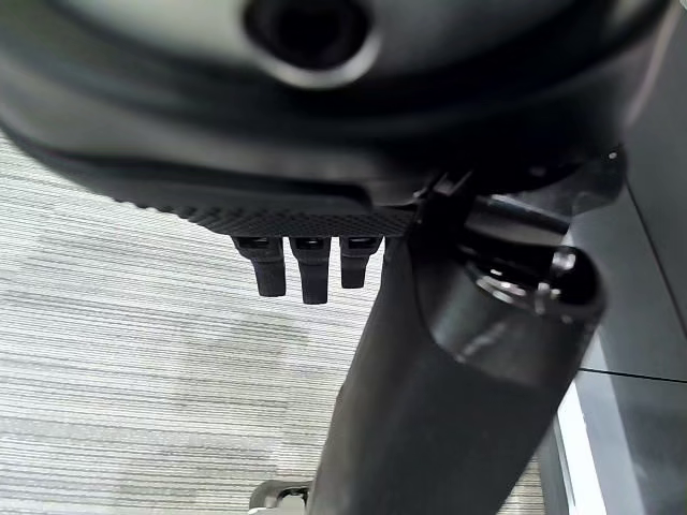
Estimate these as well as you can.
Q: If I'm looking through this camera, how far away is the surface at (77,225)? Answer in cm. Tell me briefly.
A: Close to 54.8 centimetres.
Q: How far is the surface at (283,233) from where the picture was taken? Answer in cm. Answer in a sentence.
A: It's about 8.9 centimetres away.
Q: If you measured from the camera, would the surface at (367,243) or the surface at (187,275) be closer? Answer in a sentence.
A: The surface at (367,243) is closer to the camera.
